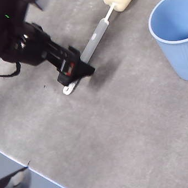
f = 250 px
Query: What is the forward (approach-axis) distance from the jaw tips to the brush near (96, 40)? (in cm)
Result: 39 centimetres.
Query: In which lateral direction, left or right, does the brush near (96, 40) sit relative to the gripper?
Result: Left.
